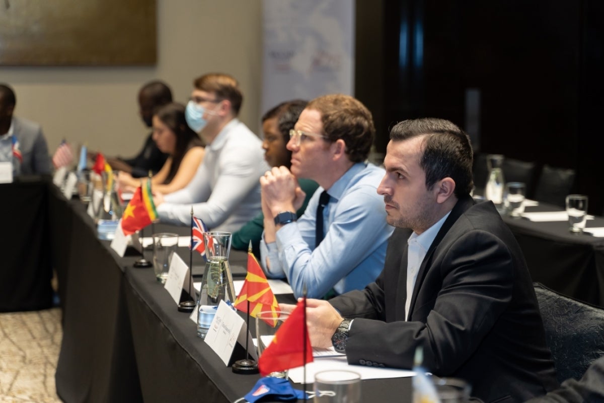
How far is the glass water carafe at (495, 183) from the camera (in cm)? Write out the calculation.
Edges: (500, 154), (496, 206)
Real span ≈ 28.3 cm
Apparent span = √((500 - 496)² + (206 - 154)²) = 52 px
Focal length ≈ 1500 px
Depth = focal length × real span / apparent span = 1500 × 28.3 / 52 = 816.3 cm
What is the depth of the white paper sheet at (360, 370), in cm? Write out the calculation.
Edges: (289, 378), (411, 370)
Real span ≈ 24.5 cm
Apparent span = √((411 - 289)² + (378 - 370)²) = 122 px
Depth = focal length × real span / apparent span = 1500 × 24.5 / 122 = 301.2 cm
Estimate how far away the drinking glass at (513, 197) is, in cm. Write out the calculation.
Edges: (515, 182), (513, 217)
Real span ≈ 17.8 cm
Apparent span = √((515 - 513)² + (217 - 182)²) = 35 px
Depth = focal length × real span / apparent span = 1500 × 17.8 / 35 = 762.9 cm
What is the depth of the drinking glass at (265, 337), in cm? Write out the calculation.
Edges: (271, 310), (272, 376)
Real span ≈ 12.8 cm
Apparent span = √((272 - 271)² + (376 - 310)²) = 66 px
Depth = focal length × real span / apparent span = 1500 × 12.8 / 66 = 290.9 cm
